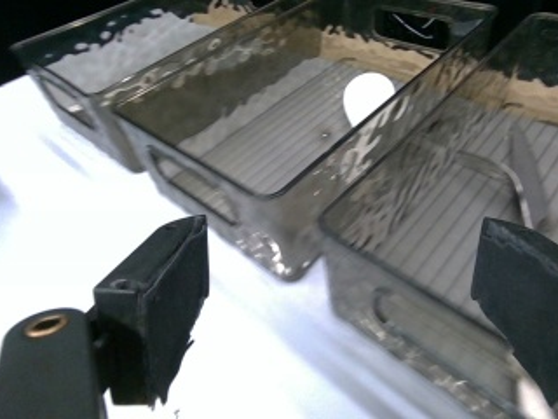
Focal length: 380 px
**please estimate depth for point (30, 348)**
Roughly 56 mm from the viewpoint.

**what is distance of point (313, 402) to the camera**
It's 185 mm away.

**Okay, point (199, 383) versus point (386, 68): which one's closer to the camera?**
Point (199, 383) sits closer.

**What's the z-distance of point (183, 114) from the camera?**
Maybe 316 mm.

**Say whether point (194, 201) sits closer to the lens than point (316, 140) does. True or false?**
true

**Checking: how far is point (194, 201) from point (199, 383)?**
Straight line: 111 mm.

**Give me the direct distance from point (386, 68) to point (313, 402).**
My estimate is 317 mm.

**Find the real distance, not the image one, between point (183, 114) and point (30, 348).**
About 281 mm.

